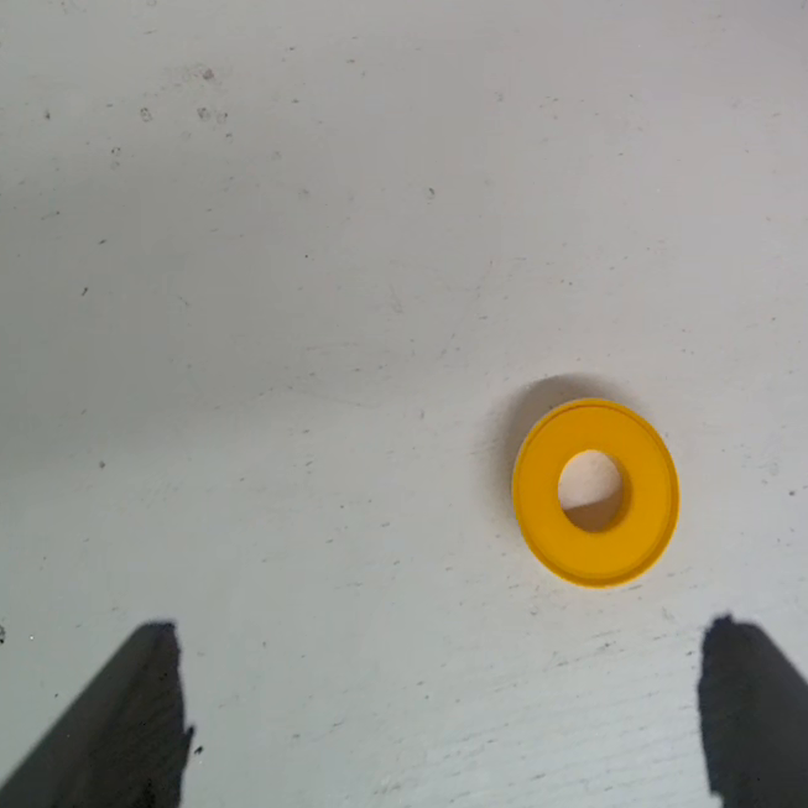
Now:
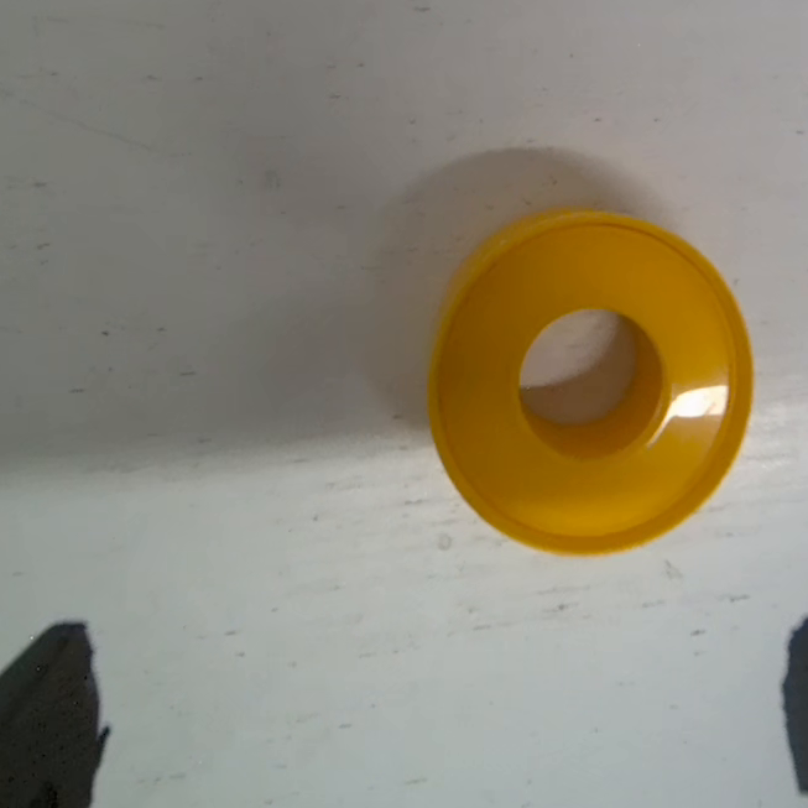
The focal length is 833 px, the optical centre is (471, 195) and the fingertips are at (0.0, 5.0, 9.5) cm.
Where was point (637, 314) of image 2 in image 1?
[614, 451]
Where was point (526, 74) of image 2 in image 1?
[539, 341]
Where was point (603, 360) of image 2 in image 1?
[603, 486]
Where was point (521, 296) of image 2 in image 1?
[552, 447]
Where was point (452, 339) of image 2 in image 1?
[521, 474]
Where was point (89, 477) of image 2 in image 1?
[337, 592]
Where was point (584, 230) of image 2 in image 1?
[578, 409]
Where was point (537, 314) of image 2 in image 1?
[562, 456]
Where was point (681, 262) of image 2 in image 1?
[632, 421]
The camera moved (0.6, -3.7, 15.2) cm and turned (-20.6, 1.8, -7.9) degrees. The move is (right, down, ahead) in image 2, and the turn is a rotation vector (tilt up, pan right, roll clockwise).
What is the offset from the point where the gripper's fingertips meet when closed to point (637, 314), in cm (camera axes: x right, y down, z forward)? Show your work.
Same point in image 1: (614, 451)
Lens distortion: small, but non-square pixels can throw off triangulation
Depth by eye ~ 14.1 cm
Right of the camera = (x - centre x) * depth / focal length = (637 - 471) * 14.1 / 833 = 2.8 cm
Down from the camera = (y - centre y) * depth / focal length = (314 - 195) * 14.1 / 833 = 2.0 cm
From the fingertips = (right, down, depth) - fingertips = (2.8, 2.0, 14.1) - (0.0, 5.0, 9.5) = (2.8, -3.0, 4.6) cm
Between the fingers? no
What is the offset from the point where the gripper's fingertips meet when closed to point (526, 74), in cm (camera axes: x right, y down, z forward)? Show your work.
Same point in image 1: (539, 341)
Lens distortion: small, but non-square pixels can throw off triangulation
Depth by eye ~ 15.1 cm
Right of the camera ~ 1.0 cm
Down from the camera ~ -2.0 cm
From the fingertips = (right, down, depth) - fingertips = (1.0, -2.0, 15.1) - (0.0, 5.0, 9.5) = (1.0, -7.0, 5.6) cm
Between the fingers? no
